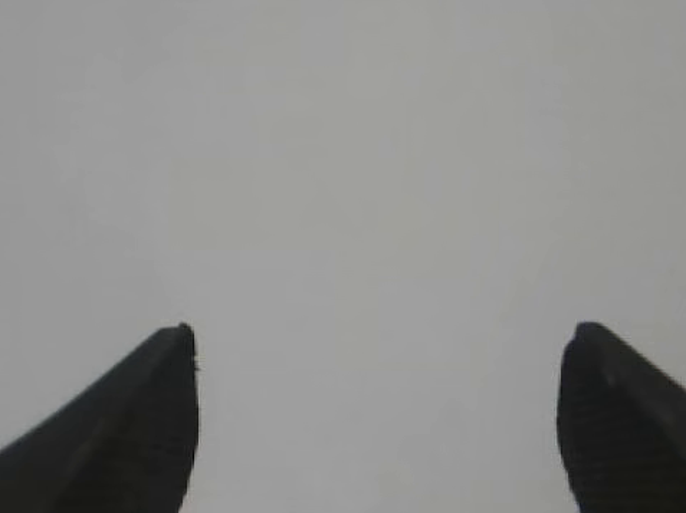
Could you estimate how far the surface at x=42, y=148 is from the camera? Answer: 54.8 centimeters, roughly.
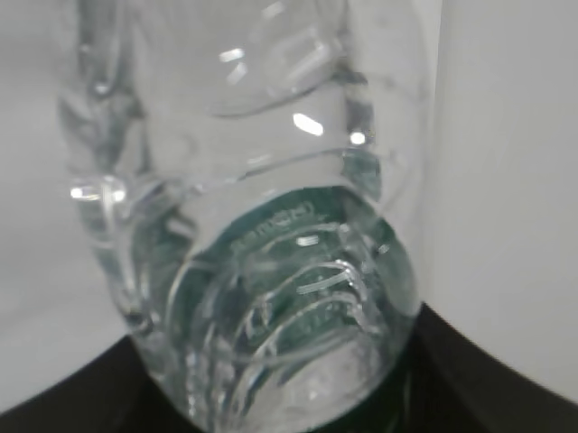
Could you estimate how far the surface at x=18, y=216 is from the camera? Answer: 22.3 centimeters, roughly.
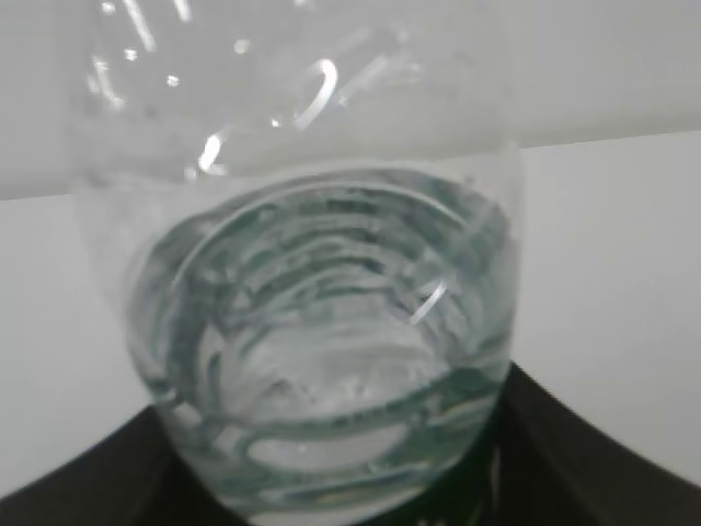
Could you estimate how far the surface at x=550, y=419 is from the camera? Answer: 8.3 centimeters, roughly.
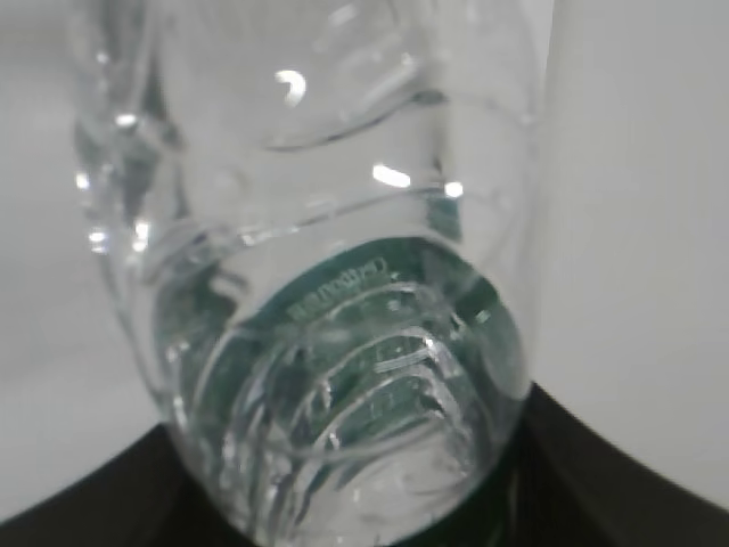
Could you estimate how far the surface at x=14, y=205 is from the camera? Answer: 21.9 centimeters, roughly.
